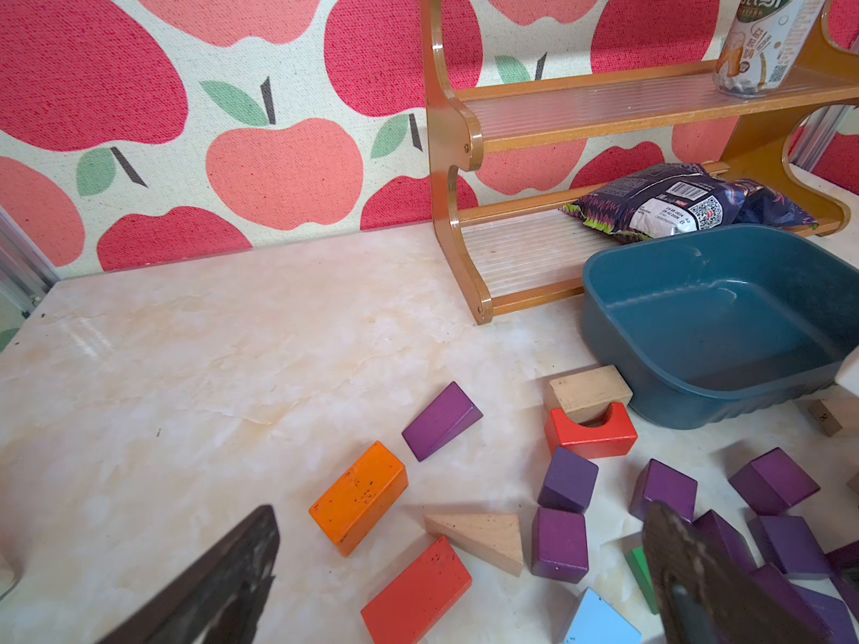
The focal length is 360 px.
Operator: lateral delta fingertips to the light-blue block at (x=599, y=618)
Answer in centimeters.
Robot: Looks like 7.6 cm right.
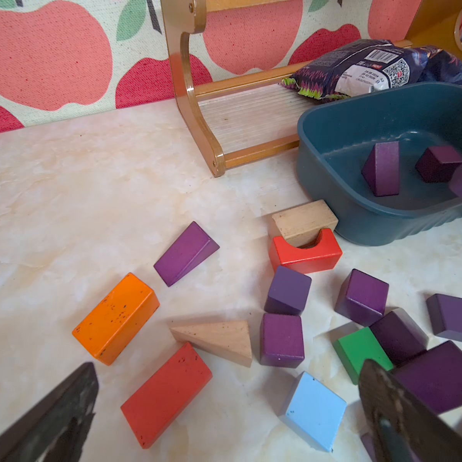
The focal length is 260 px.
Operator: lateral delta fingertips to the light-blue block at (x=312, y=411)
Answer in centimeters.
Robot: Looks like 5.6 cm right.
